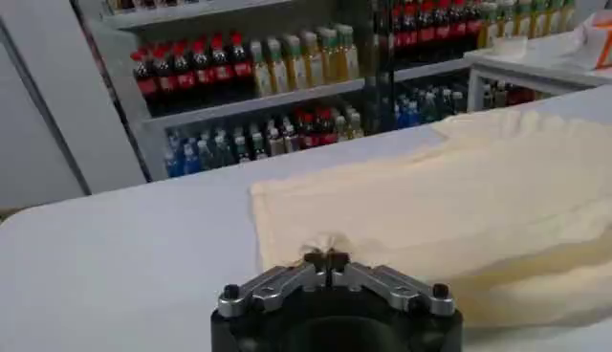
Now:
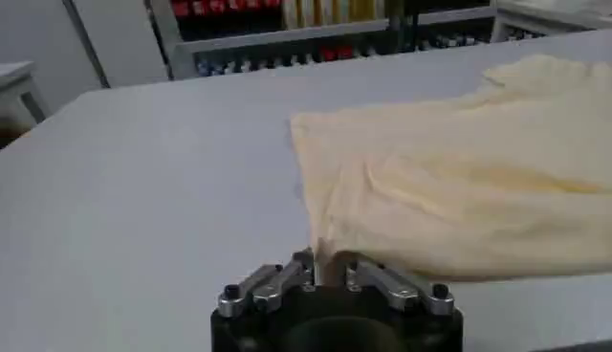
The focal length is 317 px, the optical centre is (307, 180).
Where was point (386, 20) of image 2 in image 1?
[362, 80]
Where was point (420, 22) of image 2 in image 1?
[396, 79]
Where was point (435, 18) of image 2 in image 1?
[410, 74]
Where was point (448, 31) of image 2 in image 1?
[424, 84]
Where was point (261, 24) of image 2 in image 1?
[234, 93]
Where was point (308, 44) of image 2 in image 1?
[285, 107]
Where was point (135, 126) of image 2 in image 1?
[68, 273]
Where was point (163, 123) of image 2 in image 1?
[107, 265]
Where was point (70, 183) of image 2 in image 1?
out of view
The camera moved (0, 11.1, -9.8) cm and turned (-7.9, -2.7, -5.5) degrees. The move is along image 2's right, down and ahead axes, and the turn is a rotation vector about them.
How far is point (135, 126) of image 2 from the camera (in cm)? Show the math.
Match in image 1: (68, 273)
Lens distortion: small
Corrected for the turn = (68, 273) rotated by (7.9, 2.7, 5.5) degrees = (91, 204)
Parallax in y = 204 - 126 = 78 px
Pixels from centre = 204 - 180 = 24 px
Depth = (focal length * move down - pixels from centre * move ahead) / parallax = (317 * 11.1 - 24 * (-9.8)) / 78 = (3518.7 - (-235.2)) / 78 = 3753.9 / 78 = 48.1 cm
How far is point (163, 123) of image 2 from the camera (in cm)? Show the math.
Match in image 1: (107, 265)
Lens distortion: small
Corrected for the turn = (107, 265) rotated by (7.9, 2.7, 5.5) degrees = (127, 200)
Parallax in y = 200 - 123 = 77 px
Pixels from centre = 200 - 180 = 20 px
Depth = (focal length * move down - pixels from centre * move ahead) / parallax = (317 * 11.1 - 20 * (-9.8)) / 77 = (3518.7 - (-196)) / 77 = 3714.7 / 77 = 48.2 cm
